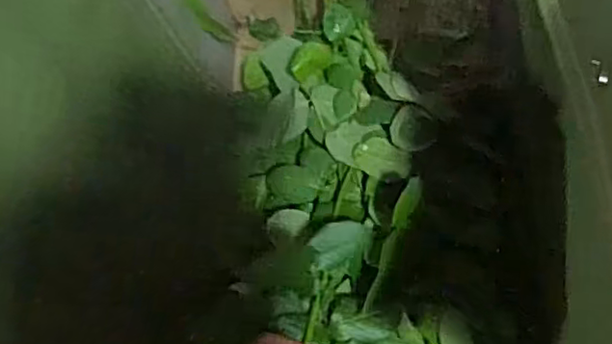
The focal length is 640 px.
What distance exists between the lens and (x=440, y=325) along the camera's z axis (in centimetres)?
51.8

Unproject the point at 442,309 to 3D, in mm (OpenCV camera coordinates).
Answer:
(116, 116, 522)

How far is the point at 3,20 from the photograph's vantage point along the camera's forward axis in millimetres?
362

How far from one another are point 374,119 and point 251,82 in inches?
5.25

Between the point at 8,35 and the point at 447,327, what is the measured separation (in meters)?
0.363

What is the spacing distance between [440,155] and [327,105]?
4.77 inches

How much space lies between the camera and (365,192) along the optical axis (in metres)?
0.576

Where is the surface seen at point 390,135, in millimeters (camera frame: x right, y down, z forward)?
(82, -33, 595)

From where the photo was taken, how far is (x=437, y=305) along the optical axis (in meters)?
0.523

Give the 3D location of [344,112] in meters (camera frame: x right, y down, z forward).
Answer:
(0.042, -0.057, 0.635)

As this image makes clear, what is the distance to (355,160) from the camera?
0.597 metres

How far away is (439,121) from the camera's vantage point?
0.630 meters

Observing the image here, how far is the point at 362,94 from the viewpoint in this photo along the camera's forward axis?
25.14 inches

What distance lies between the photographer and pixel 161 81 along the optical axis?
0.515 meters

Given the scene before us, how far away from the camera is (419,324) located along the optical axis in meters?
0.522
